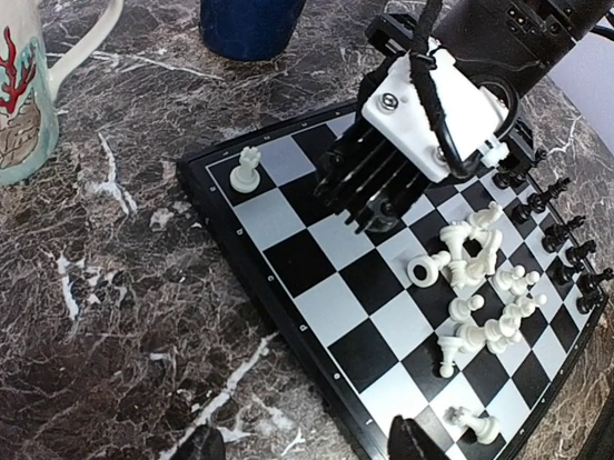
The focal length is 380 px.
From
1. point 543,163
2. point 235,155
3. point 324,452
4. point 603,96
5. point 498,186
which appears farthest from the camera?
point 603,96

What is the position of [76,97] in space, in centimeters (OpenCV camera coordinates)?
(-17.3, -10.1, 24.0)

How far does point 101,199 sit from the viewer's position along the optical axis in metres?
0.213

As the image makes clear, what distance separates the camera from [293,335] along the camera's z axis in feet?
0.638

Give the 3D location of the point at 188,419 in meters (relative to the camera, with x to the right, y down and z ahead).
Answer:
(-0.061, 0.098, 0.174)

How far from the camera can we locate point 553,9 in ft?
0.397

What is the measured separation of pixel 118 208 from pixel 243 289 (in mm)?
92

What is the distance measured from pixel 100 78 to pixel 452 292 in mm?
302

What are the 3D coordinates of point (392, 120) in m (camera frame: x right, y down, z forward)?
(0.028, -0.036, 0.121)

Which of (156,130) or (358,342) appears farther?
(156,130)

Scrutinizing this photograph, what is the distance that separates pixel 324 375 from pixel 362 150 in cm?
12.1

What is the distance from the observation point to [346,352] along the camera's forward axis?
198 millimetres

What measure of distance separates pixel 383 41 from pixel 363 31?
24.5cm

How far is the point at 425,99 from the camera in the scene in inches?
4.68

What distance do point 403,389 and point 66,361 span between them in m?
0.186

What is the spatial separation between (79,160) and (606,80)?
0.709 m

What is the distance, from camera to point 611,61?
1.444 ft

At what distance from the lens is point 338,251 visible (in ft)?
0.734

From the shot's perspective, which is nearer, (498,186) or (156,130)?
(156,130)

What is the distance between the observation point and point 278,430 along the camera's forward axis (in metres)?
0.185

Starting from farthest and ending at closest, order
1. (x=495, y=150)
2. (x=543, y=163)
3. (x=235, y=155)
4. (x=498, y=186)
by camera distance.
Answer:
(x=543, y=163)
(x=498, y=186)
(x=235, y=155)
(x=495, y=150)

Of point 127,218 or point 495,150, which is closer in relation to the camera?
point 495,150

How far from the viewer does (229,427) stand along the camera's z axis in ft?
0.586
